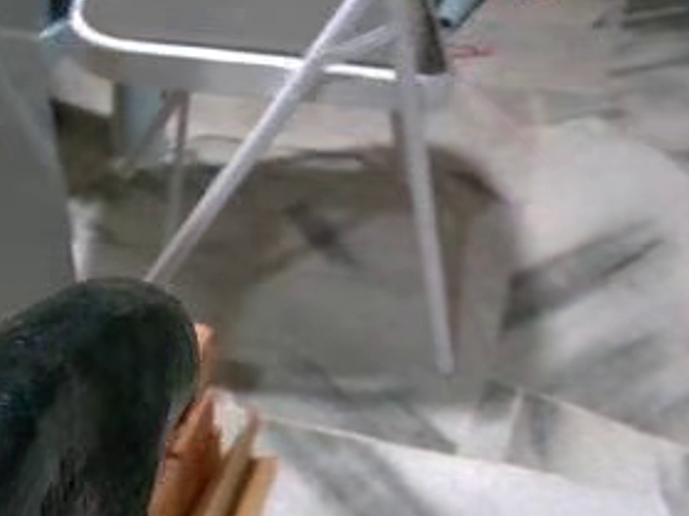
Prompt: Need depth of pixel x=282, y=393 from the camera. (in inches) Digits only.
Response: 45.0

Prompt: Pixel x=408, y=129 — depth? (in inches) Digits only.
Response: 38.3

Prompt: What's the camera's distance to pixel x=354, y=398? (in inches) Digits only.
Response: 45.0

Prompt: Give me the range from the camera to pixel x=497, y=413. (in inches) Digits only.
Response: 44.9

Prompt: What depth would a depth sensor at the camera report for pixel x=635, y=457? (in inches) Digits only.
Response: 43.4

